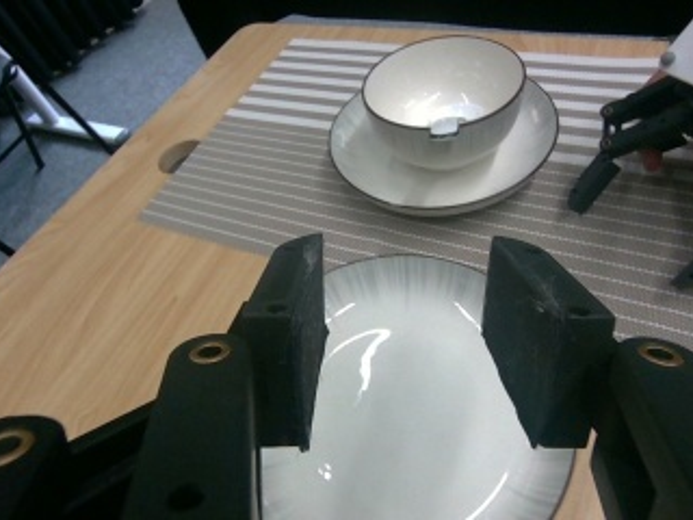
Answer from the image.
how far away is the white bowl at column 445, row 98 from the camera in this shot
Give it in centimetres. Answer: 37.7
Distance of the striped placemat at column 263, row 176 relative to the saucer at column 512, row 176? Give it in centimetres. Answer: 21.5
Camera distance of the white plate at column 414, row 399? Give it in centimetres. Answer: 26.7
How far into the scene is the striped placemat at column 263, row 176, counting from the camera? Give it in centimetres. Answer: 42.8
